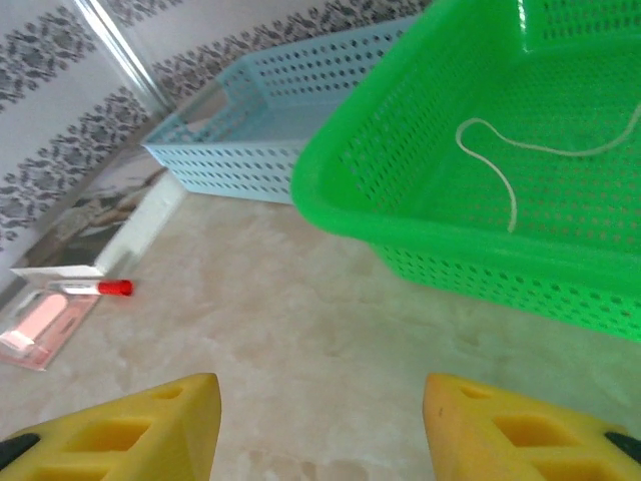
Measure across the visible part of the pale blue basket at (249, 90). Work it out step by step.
Actual size ≈ 26.6 cm
Edges: (197, 191), (361, 27)
Size in the image = √((361 − 197)² + (191 − 27)²) = 232 px
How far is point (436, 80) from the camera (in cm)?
33.5
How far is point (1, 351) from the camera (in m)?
0.419
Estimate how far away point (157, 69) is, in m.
0.687
